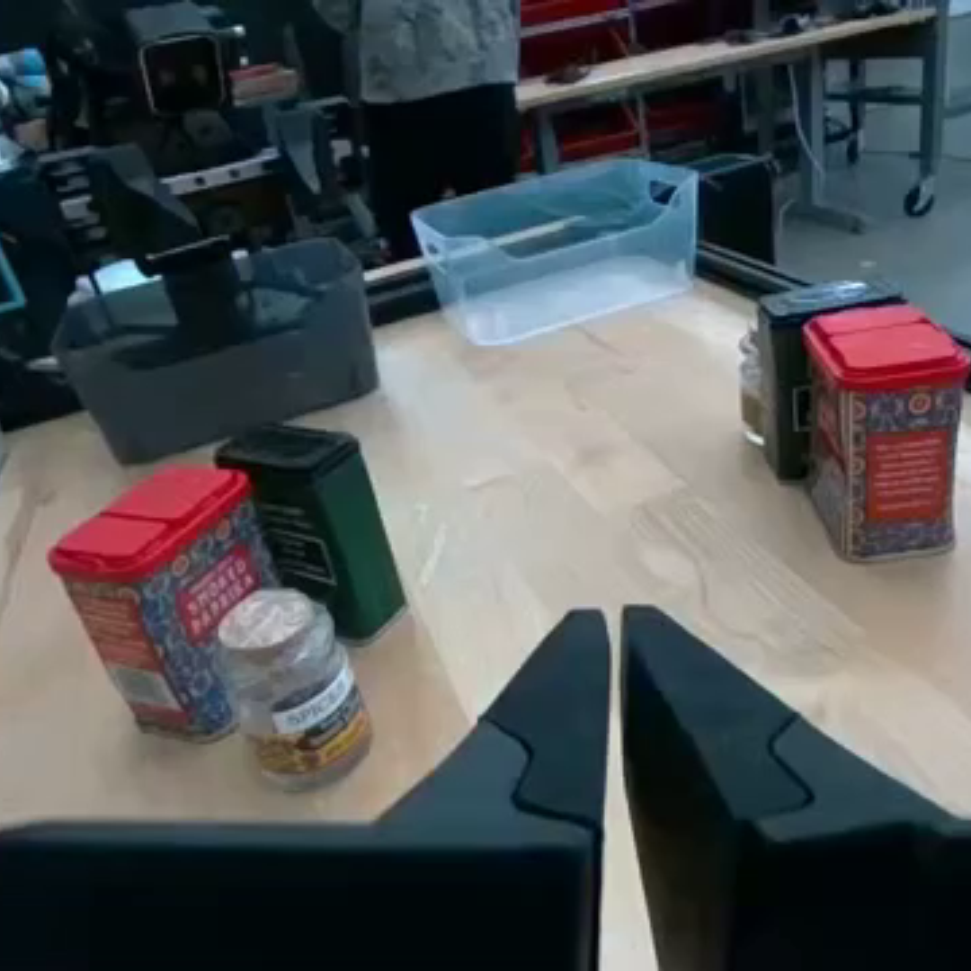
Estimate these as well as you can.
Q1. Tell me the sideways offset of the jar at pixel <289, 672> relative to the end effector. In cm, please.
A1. 8.4 cm left.

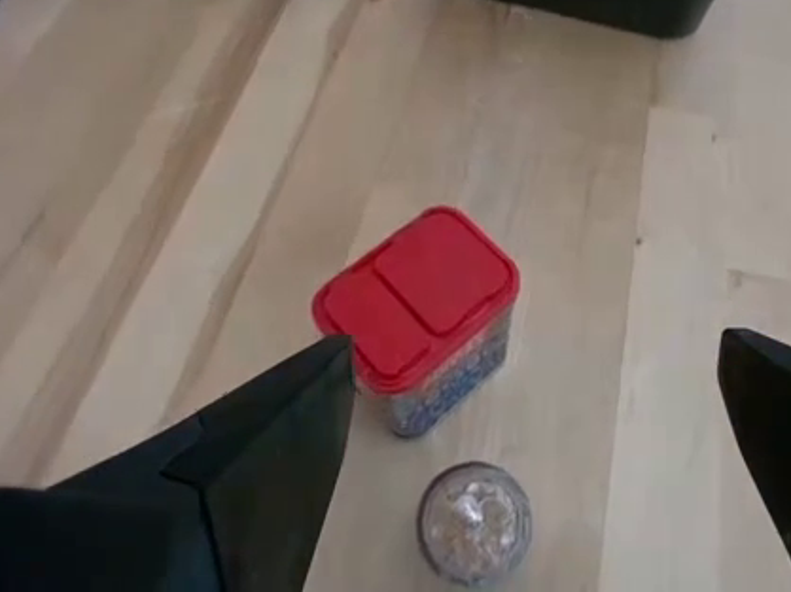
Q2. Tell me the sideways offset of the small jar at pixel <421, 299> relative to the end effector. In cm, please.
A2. 2.8 cm left.

